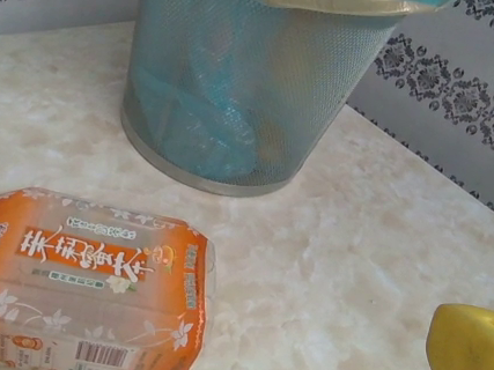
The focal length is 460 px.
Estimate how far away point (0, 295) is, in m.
0.234
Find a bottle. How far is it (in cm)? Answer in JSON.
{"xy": [82, 288], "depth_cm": 24.4}
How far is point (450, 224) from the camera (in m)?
0.525
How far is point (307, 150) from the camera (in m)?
0.463
